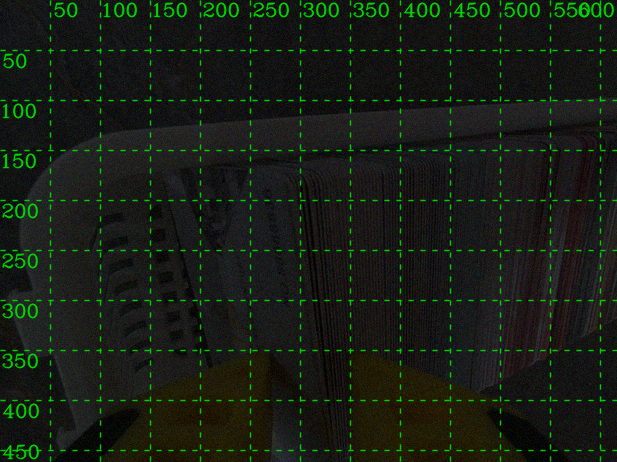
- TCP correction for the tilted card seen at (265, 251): 1.0 cm to the left / 3.2 cm up
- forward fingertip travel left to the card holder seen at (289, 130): 1.8 cm
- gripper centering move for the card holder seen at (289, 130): 0.6 cm to the left / 5.5 cm up
